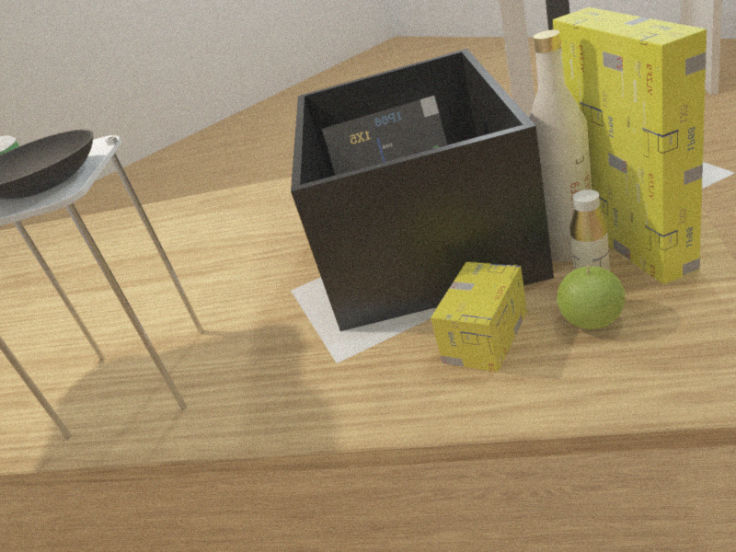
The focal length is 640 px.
the bowl at (40, 158) z-depth (cm): 75.9
the bottle at (558, 143) z-depth (cm): 79.2
the box at (385, 136) z-depth (cm): 97.9
